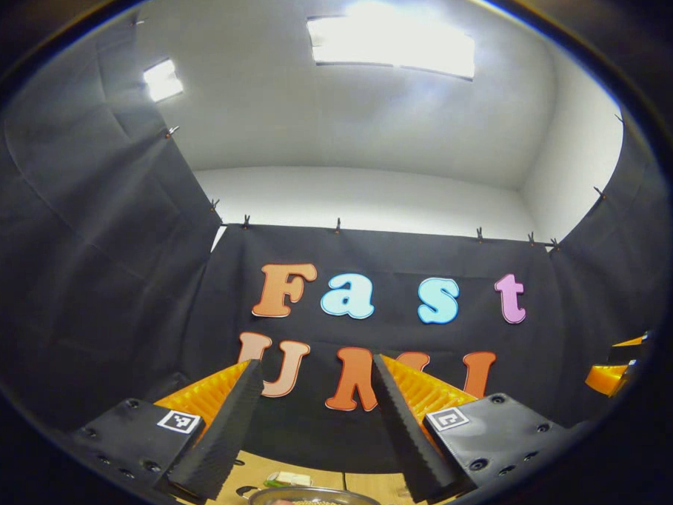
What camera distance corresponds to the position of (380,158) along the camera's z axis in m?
2.262

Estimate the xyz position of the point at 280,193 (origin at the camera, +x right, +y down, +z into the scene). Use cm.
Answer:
(-52.1, -64.1, 212.8)

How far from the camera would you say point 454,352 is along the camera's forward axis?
2.584 ft

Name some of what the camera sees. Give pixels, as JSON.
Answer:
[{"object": "metal pot", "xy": [317, 500]}, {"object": "wooden counter", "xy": [357, 486]}]

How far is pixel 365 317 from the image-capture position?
3.206 feet

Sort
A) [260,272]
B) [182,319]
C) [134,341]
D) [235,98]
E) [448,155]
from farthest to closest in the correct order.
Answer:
[448,155] → [235,98] → [260,272] → [182,319] → [134,341]

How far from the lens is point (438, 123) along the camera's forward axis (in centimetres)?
166.0

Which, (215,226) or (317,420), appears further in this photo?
(215,226)

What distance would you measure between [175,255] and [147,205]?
1.097 ft

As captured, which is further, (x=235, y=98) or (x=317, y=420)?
(x=235, y=98)

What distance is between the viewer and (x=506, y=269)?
102.3cm

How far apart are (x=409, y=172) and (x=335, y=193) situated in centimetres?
95.2

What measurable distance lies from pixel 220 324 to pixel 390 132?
218.5 cm

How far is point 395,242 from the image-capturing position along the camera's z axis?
1.261m

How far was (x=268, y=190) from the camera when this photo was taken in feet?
7.101

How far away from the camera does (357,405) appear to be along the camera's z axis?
0.694m

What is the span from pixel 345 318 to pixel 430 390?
3.032ft

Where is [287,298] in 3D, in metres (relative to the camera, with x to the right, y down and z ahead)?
(-0.231, 0.253, 1.085)
